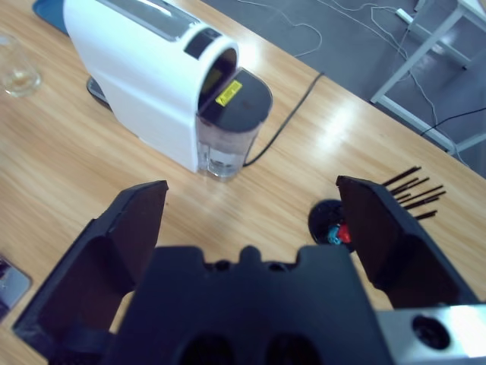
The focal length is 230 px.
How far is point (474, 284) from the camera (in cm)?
45.4
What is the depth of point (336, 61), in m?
1.802
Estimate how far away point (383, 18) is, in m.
2.194
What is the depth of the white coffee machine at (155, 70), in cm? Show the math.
Actual size ≈ 26.2 cm
Opposite edges: (64, 14), (256, 132)
Size in the image = √((256 − 64)² + (132 − 14)²) = 225 px
Depth = focal length × actual size / size in the image = 230 × 26.2 / 225 = 26.8 cm
